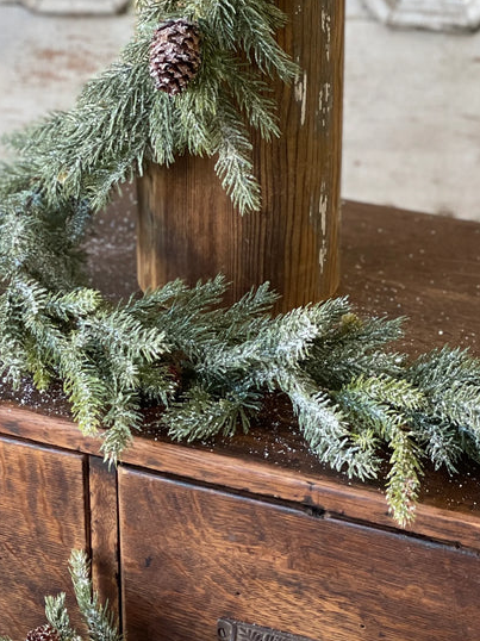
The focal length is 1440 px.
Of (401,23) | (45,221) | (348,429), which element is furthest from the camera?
(401,23)

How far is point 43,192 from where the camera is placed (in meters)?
1.00

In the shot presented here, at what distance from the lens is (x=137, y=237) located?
1035 millimetres

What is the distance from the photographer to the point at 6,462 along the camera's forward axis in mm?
893

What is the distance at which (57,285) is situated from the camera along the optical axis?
0.95 meters

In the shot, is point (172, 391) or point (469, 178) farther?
point (469, 178)

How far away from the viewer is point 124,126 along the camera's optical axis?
901 mm

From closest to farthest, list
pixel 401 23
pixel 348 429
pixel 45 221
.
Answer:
pixel 348 429 → pixel 45 221 → pixel 401 23

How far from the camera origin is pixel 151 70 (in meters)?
0.84

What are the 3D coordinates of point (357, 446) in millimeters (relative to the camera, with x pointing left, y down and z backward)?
(-66, 70, -801)

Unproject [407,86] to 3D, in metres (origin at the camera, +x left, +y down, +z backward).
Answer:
(-0.17, -0.24, -1.48)

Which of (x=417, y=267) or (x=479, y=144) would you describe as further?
(x=479, y=144)

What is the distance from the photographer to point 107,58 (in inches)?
59.5

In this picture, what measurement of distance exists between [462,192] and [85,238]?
1.77 feet

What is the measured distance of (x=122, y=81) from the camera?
0.89 metres

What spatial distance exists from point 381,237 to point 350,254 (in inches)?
1.9

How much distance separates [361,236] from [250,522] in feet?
1.29

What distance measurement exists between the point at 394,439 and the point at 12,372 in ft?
0.80

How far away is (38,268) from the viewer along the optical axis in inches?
37.6

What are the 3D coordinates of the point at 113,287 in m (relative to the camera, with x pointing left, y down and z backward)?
(0.09, -0.02, -1.04)

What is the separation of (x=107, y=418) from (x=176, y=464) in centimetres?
5

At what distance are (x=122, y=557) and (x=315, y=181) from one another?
0.28m

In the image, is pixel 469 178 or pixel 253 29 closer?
pixel 253 29
